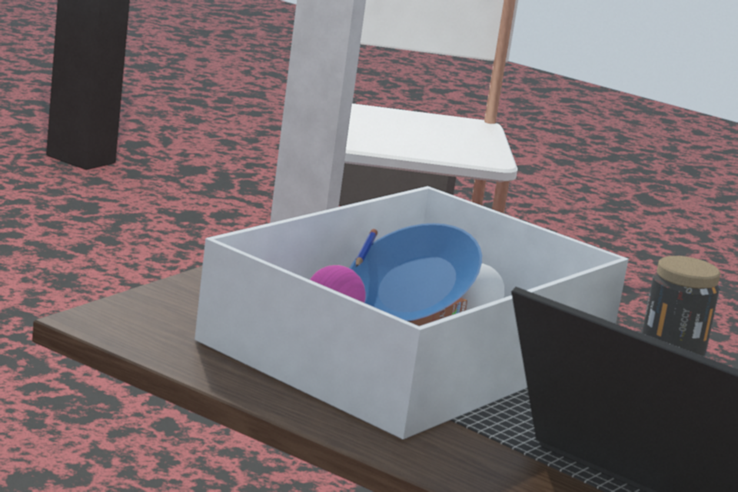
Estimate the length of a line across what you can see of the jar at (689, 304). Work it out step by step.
Real size ~ 7.7 cm
Endpoints: (649, 296), (715, 310)
Apparent size = sqrt((715 - 649)**2 + (310 - 296)**2) = 67 px
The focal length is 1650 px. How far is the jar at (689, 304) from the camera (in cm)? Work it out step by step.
Distance from the camera = focal length * real size / apparent size = 1650 * 7.7 / 67 = 189.6 cm
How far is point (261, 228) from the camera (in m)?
1.864
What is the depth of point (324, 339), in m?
1.717
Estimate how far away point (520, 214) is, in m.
4.844
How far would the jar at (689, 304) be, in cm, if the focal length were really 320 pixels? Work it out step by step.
Distance from the camera = focal length * real size / apparent size = 320 * 7.7 / 67 = 36.8 cm
